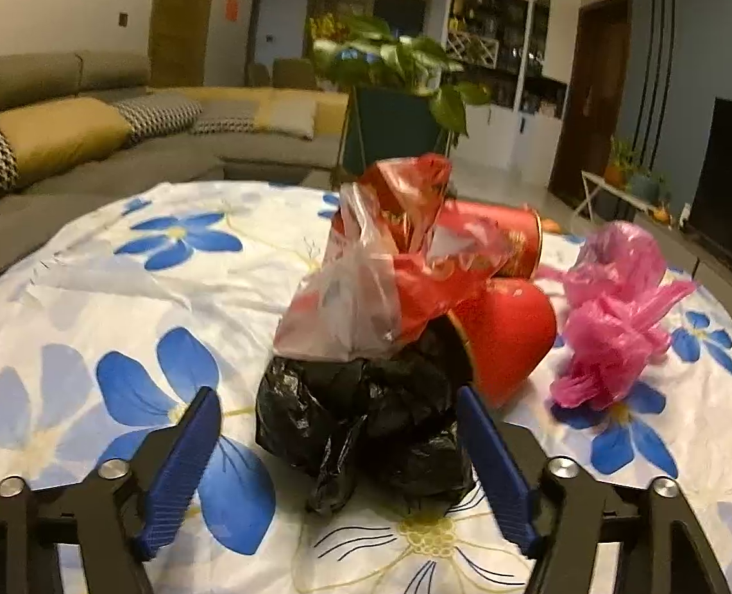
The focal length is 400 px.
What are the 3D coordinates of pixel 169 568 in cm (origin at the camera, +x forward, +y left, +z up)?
(9.3, 6.2, -8.9)

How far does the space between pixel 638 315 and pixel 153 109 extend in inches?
78.52

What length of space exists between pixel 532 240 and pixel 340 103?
1939 millimetres

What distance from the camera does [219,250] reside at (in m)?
0.248

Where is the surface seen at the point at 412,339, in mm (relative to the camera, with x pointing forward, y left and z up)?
(131, -16, -14)

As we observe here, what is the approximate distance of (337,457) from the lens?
0.382 ft

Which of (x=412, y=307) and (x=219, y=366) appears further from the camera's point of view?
(x=219, y=366)

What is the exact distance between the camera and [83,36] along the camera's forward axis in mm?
1313

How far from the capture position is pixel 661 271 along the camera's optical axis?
23.3 centimetres

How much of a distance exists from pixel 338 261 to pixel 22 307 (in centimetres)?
18.3

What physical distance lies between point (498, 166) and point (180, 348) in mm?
4924

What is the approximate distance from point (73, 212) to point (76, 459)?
849 mm

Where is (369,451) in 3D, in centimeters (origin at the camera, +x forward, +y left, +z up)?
(13.3, -0.2, -5.5)

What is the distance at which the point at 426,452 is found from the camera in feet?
0.429

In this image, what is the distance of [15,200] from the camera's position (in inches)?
29.09

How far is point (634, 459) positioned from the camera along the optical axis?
0.168 m

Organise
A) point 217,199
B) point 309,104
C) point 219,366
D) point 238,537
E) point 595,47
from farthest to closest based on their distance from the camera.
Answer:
point 595,47, point 309,104, point 217,199, point 219,366, point 238,537

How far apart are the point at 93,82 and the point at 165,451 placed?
82.34 inches

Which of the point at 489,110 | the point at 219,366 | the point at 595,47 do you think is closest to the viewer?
the point at 219,366

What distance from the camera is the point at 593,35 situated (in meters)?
2.871

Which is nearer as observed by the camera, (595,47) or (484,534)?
(484,534)

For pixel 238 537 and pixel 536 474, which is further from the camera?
pixel 238 537

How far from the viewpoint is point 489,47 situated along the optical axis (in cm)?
391.5
